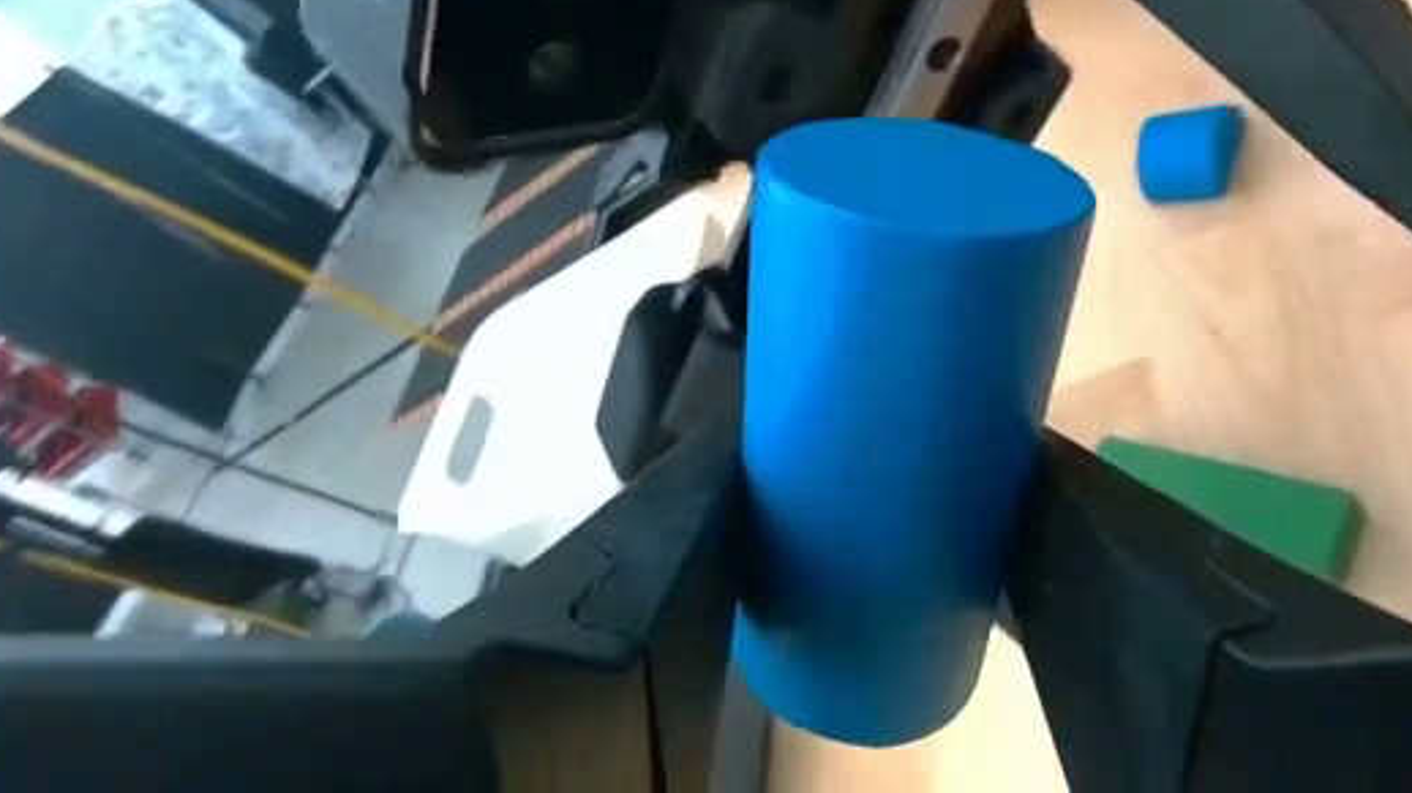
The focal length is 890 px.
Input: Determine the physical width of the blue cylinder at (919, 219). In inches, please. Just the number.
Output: 1.1
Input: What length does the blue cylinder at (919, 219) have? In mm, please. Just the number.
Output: 66
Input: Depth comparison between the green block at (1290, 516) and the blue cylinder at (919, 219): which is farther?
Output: green block
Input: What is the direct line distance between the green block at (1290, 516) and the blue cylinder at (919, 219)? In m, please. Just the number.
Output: 0.210
